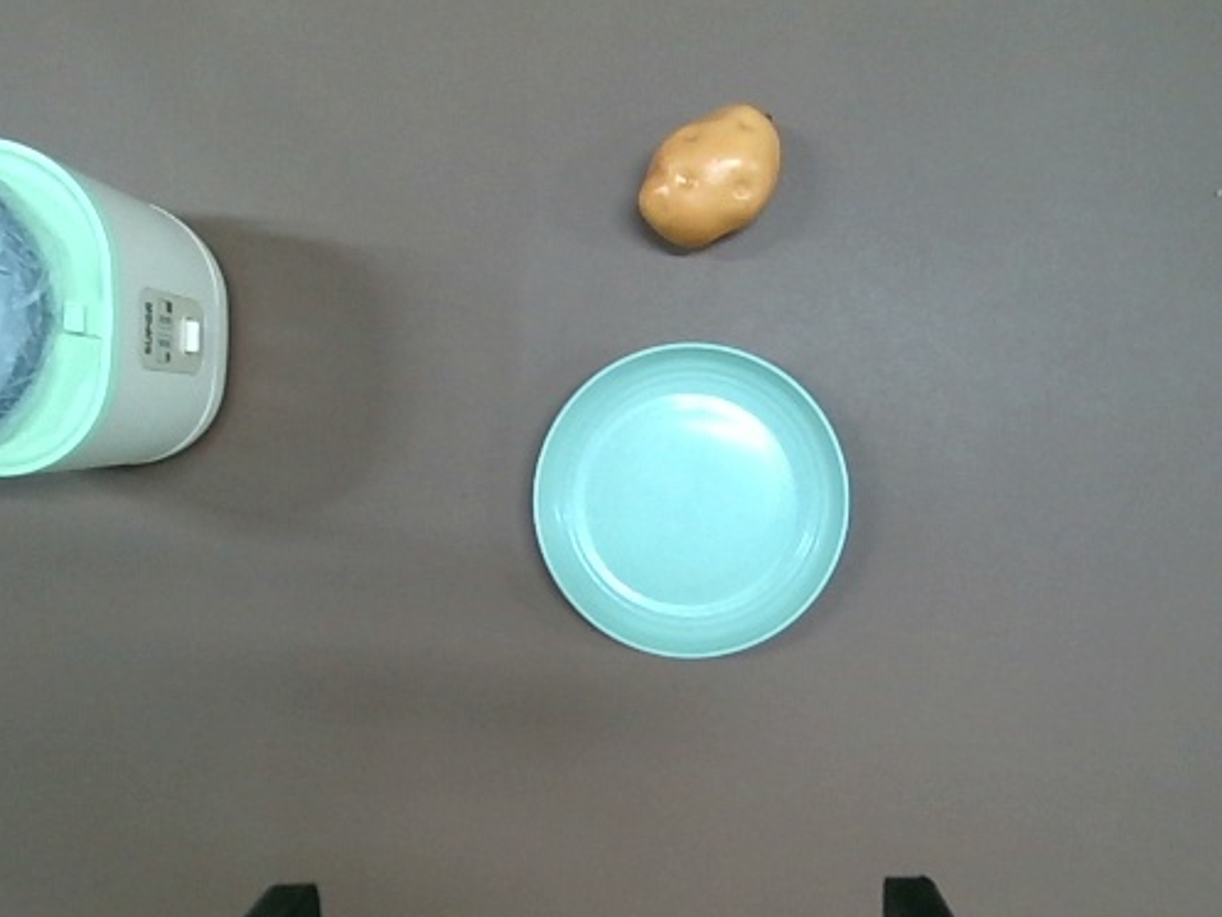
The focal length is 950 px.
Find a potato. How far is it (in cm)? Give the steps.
Pixel: (714, 173)
Edges: (640, 210), (778, 146)
Span in the image = sqrt((778 - 640)**2 + (210 - 146)**2) = 152 px
Actual span ~ 8.9 cm
Distance from the camera = focal length * actual span / span in the image = 950 * 8.9 / 152 = 55.6 cm
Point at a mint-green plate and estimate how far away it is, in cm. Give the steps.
Pixel: (692, 475)
Edges: (690, 342), (690, 657)
Span in the image = 657 - 342 = 315 px
Actual span ~ 20.0 cm
Distance from the camera = focal length * actual span / span in the image = 950 * 20.0 / 315 = 60.3 cm
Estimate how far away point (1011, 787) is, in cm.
64.0
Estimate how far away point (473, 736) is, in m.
0.640
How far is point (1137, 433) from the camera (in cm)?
61.1
